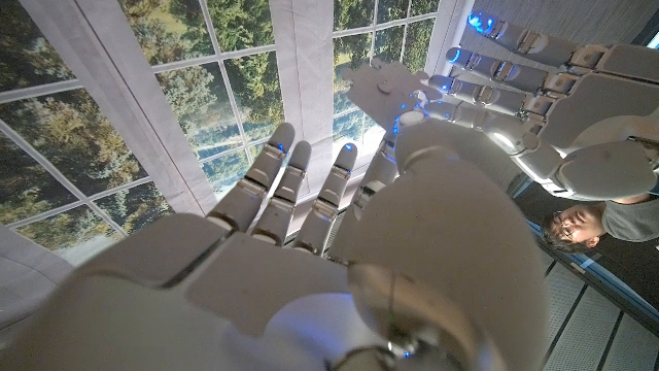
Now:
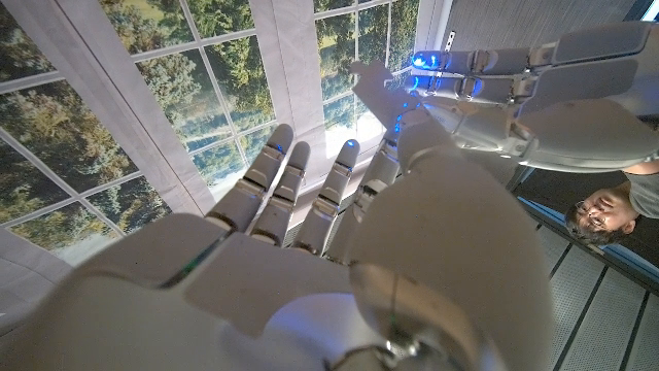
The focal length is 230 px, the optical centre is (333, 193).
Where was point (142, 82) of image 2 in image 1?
[160, 92]
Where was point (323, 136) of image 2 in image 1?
[330, 148]
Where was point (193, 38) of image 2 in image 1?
[213, 52]
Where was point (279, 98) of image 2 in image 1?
[291, 111]
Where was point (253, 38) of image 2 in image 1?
[272, 54]
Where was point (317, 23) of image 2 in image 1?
[335, 41]
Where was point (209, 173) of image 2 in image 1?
[217, 180]
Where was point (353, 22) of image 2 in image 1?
[369, 41]
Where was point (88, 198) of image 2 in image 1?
[95, 201]
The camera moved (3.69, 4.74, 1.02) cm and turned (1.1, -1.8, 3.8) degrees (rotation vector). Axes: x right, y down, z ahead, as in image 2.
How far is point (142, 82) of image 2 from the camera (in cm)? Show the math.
Match in image 1: (160, 92)
Lens distortion: small, but non-square pixels can throw off triangulation
Depth by eye ≈ 42.5 cm
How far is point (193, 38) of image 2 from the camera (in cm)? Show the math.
Match in image 1: (213, 52)
Lens distortion: small, but non-square pixels can throw off triangulation
Depth by eye ≈ 43.1 cm
